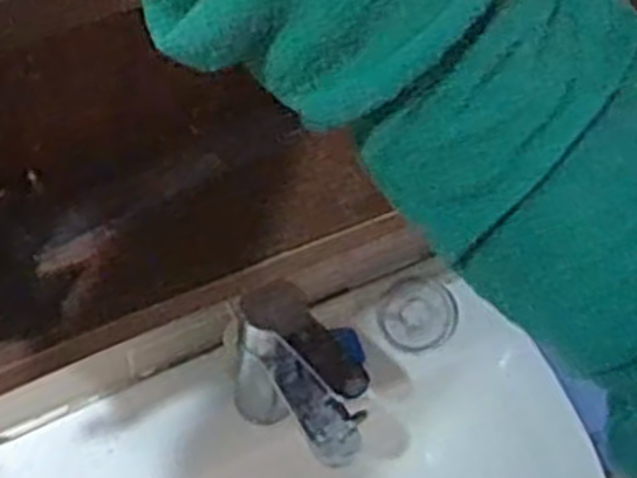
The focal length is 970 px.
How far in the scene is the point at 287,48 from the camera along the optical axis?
0.23m

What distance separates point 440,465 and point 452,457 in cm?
1.3

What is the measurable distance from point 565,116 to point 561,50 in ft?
0.06

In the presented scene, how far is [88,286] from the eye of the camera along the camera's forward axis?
500 mm

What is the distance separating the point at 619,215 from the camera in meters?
0.28

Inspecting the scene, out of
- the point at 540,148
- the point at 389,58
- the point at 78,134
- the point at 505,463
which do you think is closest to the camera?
the point at 389,58

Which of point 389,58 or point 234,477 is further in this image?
point 234,477

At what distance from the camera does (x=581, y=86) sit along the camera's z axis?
250mm

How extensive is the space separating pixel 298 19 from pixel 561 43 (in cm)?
7.1

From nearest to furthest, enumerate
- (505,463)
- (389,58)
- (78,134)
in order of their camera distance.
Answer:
(389,58), (78,134), (505,463)

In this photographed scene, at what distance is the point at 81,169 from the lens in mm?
542

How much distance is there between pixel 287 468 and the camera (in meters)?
0.88

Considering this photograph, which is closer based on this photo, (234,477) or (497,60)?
(497,60)

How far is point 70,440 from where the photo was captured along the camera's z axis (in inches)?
30.44

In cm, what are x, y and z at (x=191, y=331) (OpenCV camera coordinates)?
(-10.3, 7.5, 77.6)

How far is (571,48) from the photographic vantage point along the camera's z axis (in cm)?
24.8

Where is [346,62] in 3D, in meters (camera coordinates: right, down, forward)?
(0.007, -0.042, 0.228)

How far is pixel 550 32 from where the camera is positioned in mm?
244

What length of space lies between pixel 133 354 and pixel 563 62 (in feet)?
1.95

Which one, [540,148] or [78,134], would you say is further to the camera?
[78,134]

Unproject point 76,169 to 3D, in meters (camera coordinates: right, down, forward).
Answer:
(-0.136, -0.039, 0.542)

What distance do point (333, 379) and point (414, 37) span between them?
45.8cm

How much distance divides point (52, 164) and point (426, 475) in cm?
48.2
